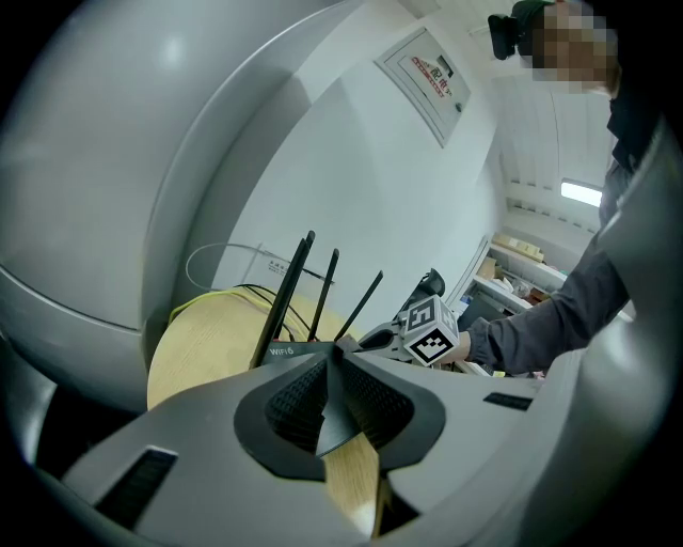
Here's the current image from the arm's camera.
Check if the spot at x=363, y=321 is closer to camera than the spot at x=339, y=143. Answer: No.
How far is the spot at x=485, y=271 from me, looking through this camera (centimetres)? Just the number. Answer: 150.8
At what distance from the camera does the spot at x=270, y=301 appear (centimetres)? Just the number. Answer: 40.6
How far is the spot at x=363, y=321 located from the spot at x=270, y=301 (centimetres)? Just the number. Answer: 55.1
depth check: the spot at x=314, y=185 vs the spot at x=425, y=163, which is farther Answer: spot at x=425, y=163
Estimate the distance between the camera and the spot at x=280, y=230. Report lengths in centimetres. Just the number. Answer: 48.2
